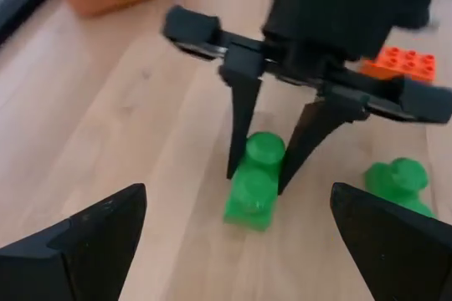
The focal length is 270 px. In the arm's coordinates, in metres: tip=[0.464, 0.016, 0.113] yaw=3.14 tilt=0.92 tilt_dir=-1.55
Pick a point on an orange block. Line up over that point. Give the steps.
Orange block: pixel (398, 62)
Going straight down, the gripper lands at: (231, 258)
Offset right in the image ~ 0.165 m
Offset up in the image ~ 0.169 m
Image right, in the arm's axes = (cos(yaw), sin(yaw)) = (cos(3.14), sin(3.14)) = (-1.000, 0.002)
Image up, in the arm's axes = (-sin(yaw), cos(yaw)) = (-0.002, -1.000)
Move = offset right * image right + offset up * image up = 0.165 * (-1.000, 0.002) + 0.169 * (-0.002, -1.000) = (-0.165, -0.169) m
New position = tip + move = (0.464, 0.016) + (-0.165, -0.169) = (0.299, -0.153) m
Length of the move = sqrt((-0.165)**2 + (-0.169)**2) = 0.236 m
Lined up before moving (within 0.02 m)? 0.236 >= 0.02, so no
